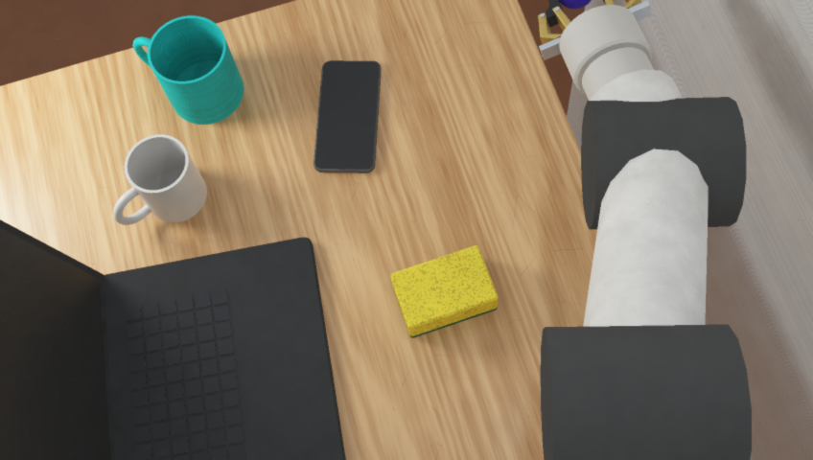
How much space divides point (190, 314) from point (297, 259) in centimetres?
13.0

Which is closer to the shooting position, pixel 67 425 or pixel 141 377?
pixel 67 425

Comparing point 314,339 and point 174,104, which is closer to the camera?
point 314,339

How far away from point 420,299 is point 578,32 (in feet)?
1.051

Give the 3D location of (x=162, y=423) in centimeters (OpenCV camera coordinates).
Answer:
(-25.2, 20.0, 104.9)

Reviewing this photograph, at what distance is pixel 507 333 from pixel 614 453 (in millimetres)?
461

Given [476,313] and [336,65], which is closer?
[476,313]

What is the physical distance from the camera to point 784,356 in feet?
3.745

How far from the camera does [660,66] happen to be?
125.5 cm

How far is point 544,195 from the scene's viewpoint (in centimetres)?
113.3

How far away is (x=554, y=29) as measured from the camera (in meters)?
2.245

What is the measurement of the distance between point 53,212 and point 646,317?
29.70 inches

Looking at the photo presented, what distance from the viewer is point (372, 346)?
1079mm

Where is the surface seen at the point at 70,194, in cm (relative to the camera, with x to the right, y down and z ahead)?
(-38.8, -4.2, 117.2)

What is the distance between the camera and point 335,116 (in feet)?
3.870

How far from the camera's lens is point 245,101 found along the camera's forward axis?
47.42 inches

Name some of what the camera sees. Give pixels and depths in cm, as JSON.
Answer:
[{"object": "sponge", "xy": [444, 291], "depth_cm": 105.7}]

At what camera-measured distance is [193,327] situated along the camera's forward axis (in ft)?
3.569
